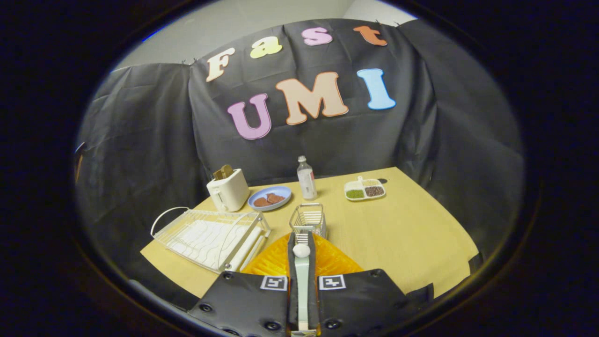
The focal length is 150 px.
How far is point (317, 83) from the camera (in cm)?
74.1
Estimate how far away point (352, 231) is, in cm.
41.0
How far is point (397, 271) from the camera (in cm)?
22.3
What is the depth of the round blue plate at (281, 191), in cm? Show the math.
True span ≈ 21.2 cm
Edge pixels: (249, 205), (290, 191)
Span in pixels = √((290 − 249)² + (205 − 191)²) = 43 px
Depth = focal length × true span / span in pixels = 150 × 21.2 / 43 = 74.0 cm
